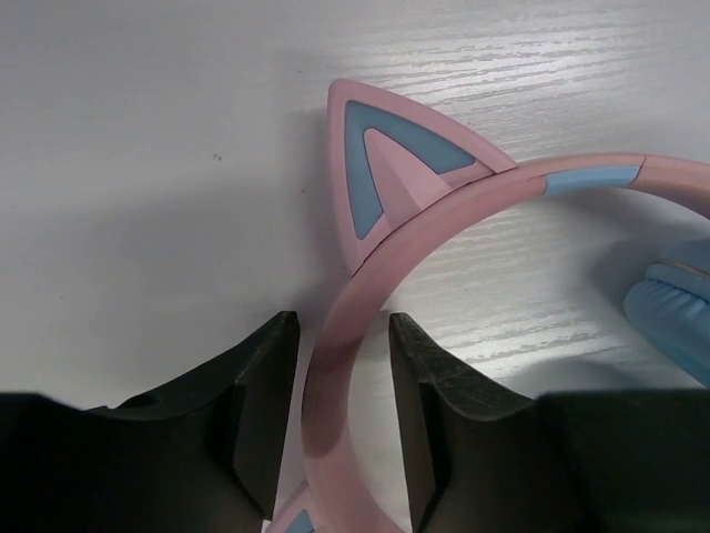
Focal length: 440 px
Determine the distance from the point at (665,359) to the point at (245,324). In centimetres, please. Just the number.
15.7
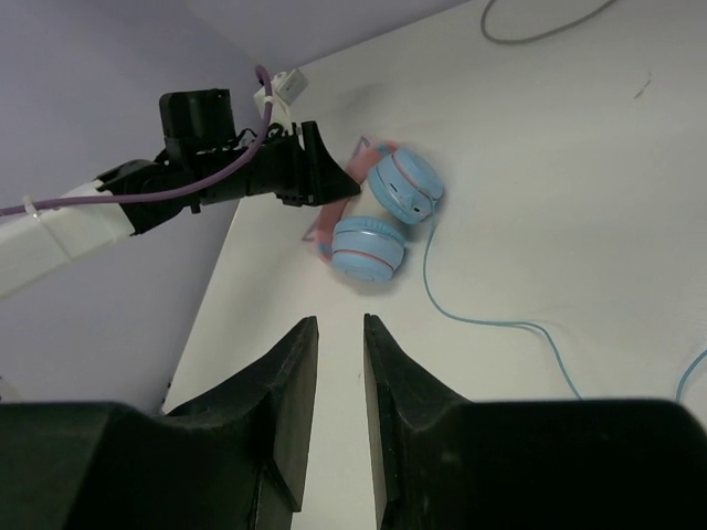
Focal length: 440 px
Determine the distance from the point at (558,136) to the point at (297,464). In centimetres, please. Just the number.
42.1
